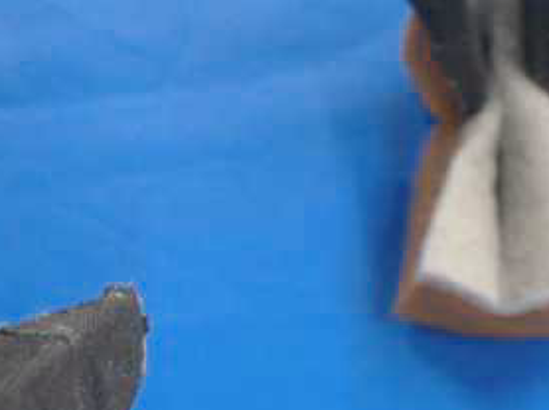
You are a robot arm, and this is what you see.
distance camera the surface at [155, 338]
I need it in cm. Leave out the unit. 37.2
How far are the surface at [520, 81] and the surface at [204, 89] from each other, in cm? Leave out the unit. 12.1
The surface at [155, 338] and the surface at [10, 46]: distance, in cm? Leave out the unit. 12.4
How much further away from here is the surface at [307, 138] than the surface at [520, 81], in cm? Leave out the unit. 6.9
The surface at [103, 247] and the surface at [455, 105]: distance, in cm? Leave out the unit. 12.2
